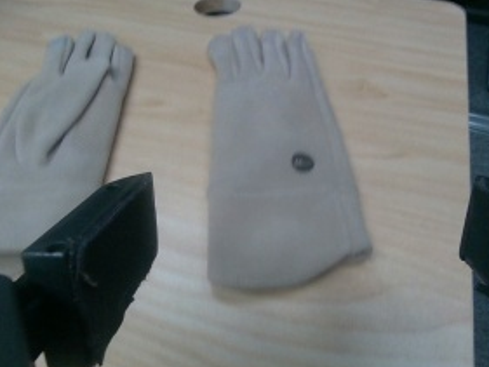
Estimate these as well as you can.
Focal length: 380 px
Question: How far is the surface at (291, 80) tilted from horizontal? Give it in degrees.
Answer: 16

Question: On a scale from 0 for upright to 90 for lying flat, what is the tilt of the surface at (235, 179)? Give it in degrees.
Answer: 83

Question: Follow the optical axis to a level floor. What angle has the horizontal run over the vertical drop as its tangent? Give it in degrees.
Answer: 40

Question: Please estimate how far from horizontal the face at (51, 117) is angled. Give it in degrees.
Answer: 12

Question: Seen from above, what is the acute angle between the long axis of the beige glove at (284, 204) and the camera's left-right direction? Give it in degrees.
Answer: 87

